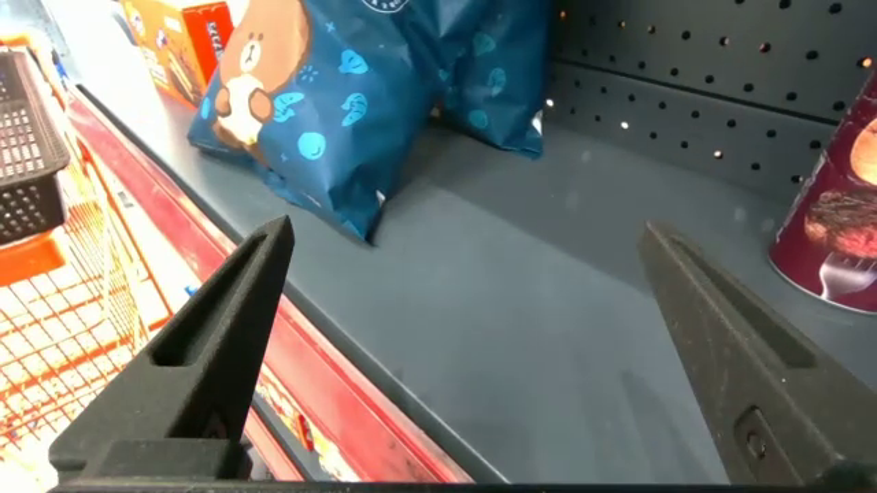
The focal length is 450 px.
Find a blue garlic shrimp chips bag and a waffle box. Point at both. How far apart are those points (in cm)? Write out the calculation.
Blue garlic shrimp chips bag: at (326, 84), depth ~ 27.6 cm
Waffle box: at (181, 28), depth ~ 37.5 cm
Difference in the image plane ~ 17.0 cm
Depth difference = 37.5 - 27.6 = 9.9 cm
Distance = sqrt(difference in the image plane**2 + depth difference**2) = sqrt(17.0**2 + 9.9**2) = 19.7 cm
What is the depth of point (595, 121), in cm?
41.8
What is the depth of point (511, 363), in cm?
23.1
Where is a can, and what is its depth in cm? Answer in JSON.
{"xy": [824, 251], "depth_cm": 25.4}
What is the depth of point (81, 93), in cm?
47.8
